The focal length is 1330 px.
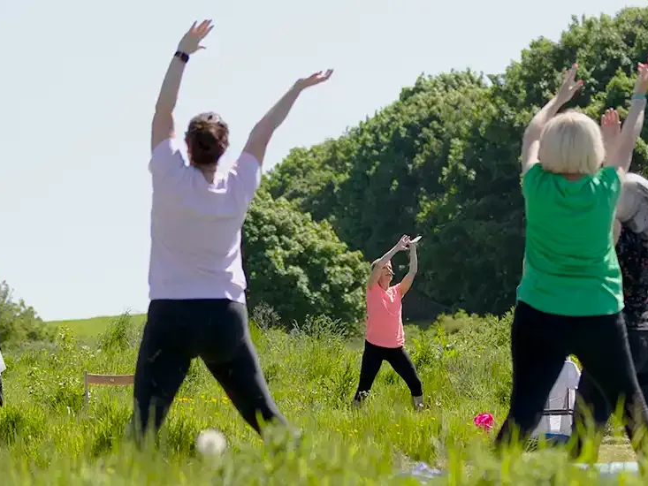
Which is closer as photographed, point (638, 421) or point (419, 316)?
point (638, 421)

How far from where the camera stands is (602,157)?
5582 millimetres

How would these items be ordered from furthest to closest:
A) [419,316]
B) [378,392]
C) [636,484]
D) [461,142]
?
[419,316], [461,142], [378,392], [636,484]

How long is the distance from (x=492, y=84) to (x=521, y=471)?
5052 cm

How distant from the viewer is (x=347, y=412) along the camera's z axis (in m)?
10.8

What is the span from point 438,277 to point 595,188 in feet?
157

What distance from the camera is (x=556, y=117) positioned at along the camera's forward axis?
5.58 metres

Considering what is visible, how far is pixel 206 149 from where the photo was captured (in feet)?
18.6

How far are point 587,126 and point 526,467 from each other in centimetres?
193

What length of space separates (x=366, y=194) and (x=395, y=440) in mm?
54756

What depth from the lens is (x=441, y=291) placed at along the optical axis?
5435cm

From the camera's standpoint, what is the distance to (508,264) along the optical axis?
49.2 m

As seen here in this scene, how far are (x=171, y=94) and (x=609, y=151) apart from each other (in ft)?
6.20

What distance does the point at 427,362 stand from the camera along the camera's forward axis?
15910 millimetres

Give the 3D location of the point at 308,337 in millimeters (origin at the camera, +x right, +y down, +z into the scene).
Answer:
(-214, 1276, 18084)

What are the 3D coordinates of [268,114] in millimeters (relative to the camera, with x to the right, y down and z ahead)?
(-238, -552, 5732)

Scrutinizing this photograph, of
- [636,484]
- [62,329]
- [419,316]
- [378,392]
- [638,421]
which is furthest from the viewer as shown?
[419,316]

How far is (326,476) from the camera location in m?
4.07

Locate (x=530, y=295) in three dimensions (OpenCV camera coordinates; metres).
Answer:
(0.87, 0.22, 5.56)

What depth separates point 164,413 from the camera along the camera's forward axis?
5.67 m

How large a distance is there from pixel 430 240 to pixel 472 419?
4371 cm

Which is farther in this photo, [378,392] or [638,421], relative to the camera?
[378,392]

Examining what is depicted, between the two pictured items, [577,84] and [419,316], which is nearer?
[577,84]
